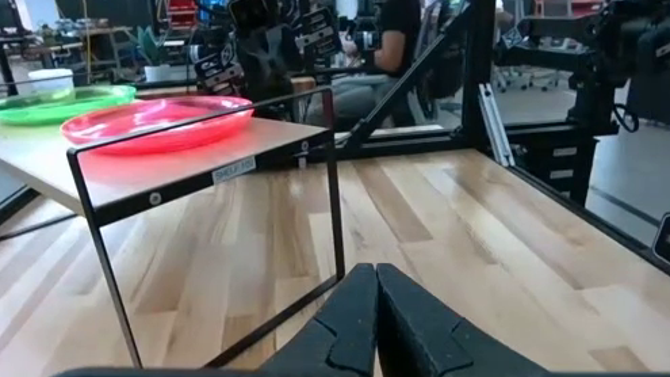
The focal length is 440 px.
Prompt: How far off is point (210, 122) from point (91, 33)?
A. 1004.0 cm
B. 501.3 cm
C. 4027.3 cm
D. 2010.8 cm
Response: B

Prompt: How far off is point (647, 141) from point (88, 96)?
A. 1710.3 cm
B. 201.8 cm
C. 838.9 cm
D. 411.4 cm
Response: D

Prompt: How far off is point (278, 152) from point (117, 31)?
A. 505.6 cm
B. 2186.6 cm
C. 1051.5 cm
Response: A

